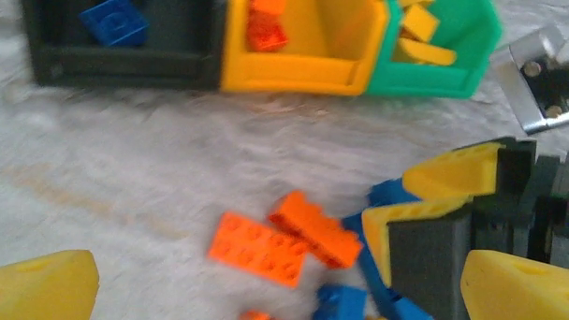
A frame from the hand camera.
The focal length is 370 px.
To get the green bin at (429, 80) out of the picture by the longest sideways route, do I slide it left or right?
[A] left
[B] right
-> A
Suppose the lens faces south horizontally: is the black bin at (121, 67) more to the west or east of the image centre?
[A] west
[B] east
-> B
